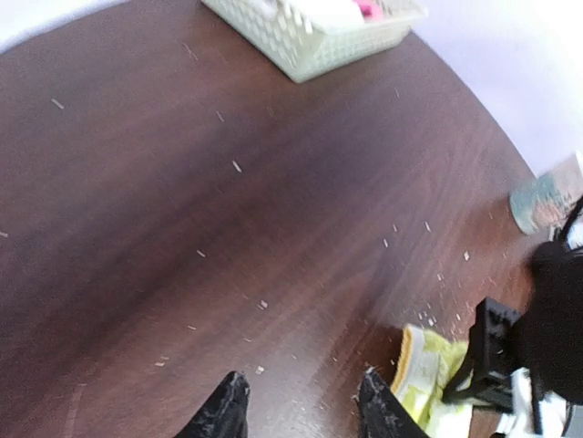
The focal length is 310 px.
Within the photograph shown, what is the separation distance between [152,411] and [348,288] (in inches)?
7.04

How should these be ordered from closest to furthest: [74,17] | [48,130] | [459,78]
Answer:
[48,130], [74,17], [459,78]

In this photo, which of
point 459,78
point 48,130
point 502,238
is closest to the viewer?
point 48,130

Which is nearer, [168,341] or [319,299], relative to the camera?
[168,341]

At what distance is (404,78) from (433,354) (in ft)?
1.264

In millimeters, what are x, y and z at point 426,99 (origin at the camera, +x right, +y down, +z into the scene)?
(195, -196, 413)

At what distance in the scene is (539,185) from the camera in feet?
1.177

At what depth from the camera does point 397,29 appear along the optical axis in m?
0.365

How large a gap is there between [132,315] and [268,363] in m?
0.101

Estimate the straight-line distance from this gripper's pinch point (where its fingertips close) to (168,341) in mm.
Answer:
130

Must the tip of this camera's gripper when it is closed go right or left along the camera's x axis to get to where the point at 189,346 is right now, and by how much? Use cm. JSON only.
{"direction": "left", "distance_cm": 7.5}

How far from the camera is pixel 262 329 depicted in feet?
0.698

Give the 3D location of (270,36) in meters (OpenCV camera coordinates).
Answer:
(-0.031, -0.204, 0.282)

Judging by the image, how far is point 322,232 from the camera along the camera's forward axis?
0.853ft

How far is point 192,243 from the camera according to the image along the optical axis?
0.705 feet

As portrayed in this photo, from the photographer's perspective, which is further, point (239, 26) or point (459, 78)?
point (459, 78)

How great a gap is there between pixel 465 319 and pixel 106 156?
1.246 ft

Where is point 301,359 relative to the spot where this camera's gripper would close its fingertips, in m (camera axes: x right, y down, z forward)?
(0.000, 0.044, 0.122)

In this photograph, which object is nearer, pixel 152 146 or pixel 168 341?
pixel 168 341

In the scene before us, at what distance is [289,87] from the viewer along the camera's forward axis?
30.7 cm

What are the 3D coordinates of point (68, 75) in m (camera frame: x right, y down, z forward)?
(-0.223, -0.148, 0.214)

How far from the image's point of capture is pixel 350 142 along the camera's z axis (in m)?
0.311

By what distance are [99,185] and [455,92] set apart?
560mm

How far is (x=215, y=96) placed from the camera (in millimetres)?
267

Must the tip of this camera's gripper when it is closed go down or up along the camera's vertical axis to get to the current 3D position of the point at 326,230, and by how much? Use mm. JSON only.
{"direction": "up", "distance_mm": 51}

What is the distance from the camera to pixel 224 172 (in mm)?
244

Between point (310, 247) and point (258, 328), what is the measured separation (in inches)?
3.07
